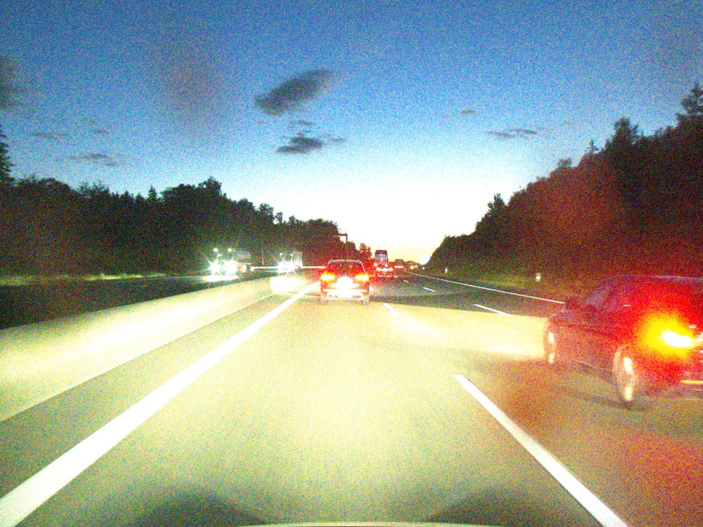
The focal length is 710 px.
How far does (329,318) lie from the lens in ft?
64.7

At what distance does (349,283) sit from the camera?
23.0 meters

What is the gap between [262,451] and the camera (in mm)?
5799

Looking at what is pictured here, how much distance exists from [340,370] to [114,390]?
3.23m

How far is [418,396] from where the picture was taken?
8.31m

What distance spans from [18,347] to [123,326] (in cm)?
355

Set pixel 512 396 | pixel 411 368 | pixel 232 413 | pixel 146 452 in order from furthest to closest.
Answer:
pixel 411 368 > pixel 512 396 > pixel 232 413 > pixel 146 452

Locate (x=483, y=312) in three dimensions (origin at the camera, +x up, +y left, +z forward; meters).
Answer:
(-1.51, -4.22, 22.86)

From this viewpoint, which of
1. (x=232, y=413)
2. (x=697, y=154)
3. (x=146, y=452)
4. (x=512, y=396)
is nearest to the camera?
(x=146, y=452)

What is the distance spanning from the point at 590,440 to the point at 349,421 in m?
2.22

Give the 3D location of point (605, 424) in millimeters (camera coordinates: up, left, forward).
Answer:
(-1519, -2516, 7074)

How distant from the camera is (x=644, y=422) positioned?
7.16 meters

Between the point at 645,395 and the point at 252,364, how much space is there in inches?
219

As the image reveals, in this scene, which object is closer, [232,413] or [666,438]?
[666,438]

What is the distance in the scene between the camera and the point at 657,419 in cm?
718

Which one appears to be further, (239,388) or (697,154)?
(697,154)

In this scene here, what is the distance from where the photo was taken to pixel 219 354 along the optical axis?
11694 millimetres

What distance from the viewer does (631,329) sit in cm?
777

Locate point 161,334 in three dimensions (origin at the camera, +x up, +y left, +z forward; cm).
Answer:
(-123, 344, 1284)

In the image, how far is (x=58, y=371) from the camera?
8.17 meters

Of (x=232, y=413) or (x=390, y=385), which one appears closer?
(x=232, y=413)

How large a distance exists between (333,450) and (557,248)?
56505 mm

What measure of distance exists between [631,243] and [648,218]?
6.57m
